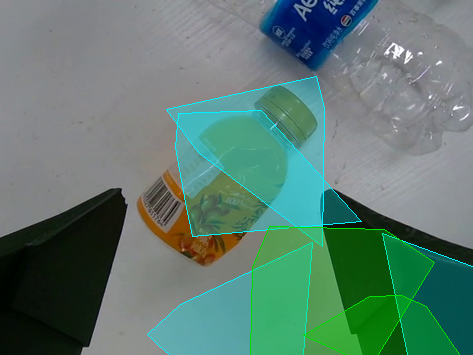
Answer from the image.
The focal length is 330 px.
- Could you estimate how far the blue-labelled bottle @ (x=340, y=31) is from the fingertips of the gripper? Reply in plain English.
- It's 4.0in.
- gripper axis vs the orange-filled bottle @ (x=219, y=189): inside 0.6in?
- No.
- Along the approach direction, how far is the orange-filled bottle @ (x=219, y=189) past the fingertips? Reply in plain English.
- Around 0.9in forward.
